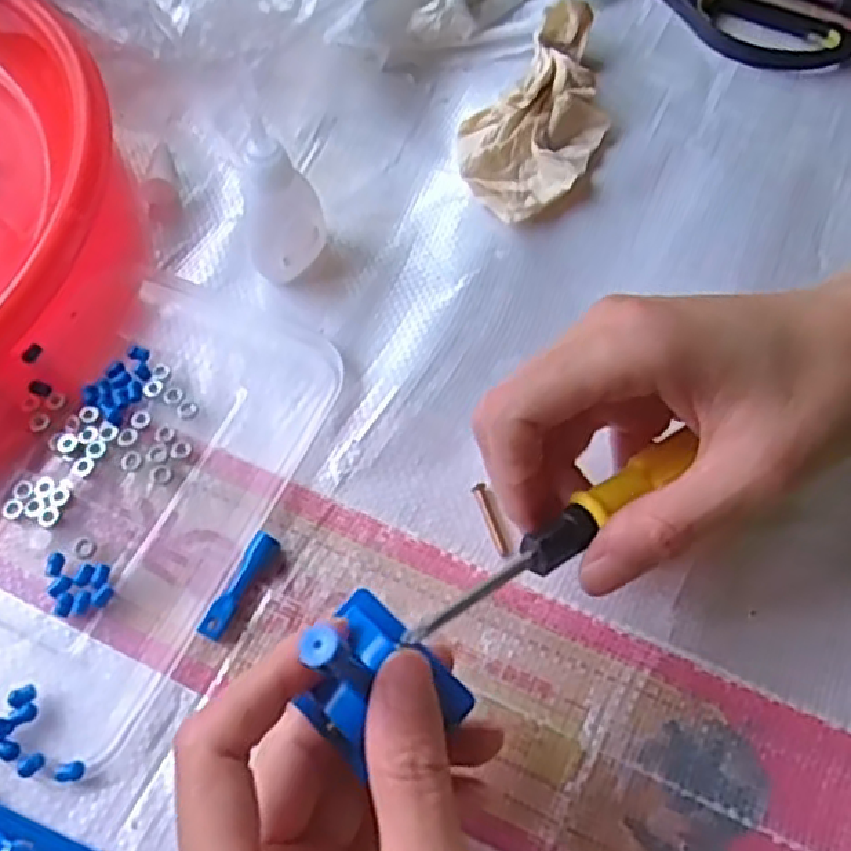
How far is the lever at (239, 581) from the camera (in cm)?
29.3
